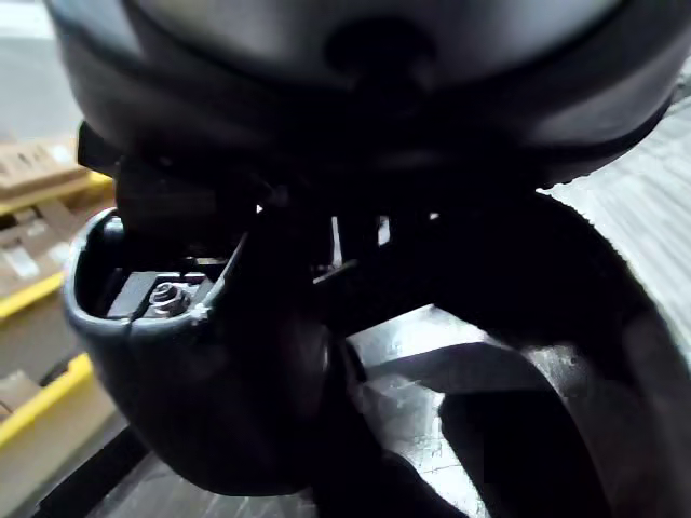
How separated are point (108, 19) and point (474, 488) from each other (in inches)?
4.29

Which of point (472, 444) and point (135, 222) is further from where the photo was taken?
point (472, 444)

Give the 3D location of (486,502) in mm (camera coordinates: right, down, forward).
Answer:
(30, 53, 72)

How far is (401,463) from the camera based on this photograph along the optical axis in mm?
83

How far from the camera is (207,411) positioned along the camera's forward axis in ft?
0.160

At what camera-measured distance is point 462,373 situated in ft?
0.304

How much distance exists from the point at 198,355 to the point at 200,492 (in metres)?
0.120

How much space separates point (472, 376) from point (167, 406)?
0.075 meters

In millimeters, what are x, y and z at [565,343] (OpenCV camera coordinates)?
(42, 16, 64)

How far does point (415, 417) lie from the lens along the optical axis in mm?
91

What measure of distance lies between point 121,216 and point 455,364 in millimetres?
88

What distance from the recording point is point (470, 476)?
0.077 metres

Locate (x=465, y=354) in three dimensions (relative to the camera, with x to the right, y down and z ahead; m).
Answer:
(0.034, 0.027, 0.096)

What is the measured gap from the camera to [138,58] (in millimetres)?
41

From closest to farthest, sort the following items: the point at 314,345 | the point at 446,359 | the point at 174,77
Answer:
1. the point at 174,77
2. the point at 314,345
3. the point at 446,359

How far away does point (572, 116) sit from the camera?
0.160 ft

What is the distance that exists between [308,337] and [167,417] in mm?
25

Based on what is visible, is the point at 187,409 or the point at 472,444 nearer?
the point at 187,409

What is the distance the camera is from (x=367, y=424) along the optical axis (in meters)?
0.087

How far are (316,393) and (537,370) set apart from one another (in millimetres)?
56

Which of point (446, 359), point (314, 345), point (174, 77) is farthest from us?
point (446, 359)

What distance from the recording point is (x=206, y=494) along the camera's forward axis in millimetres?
112

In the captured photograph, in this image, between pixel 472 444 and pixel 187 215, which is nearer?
pixel 187 215
